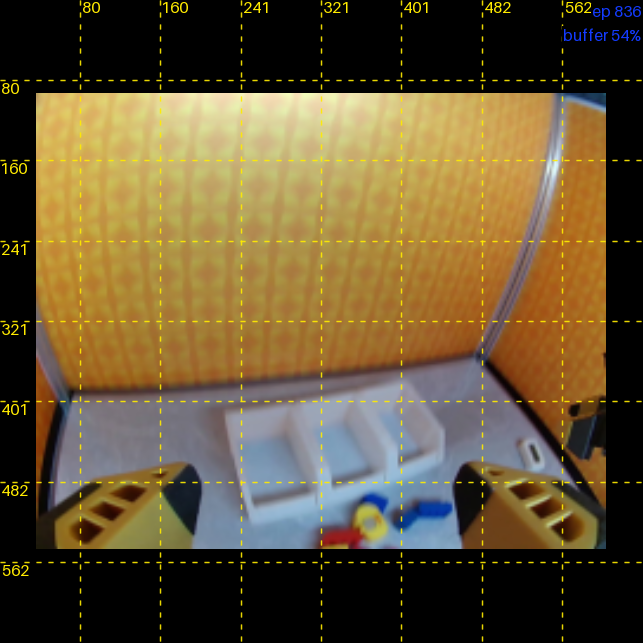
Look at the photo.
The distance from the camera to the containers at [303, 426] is 18 inches.
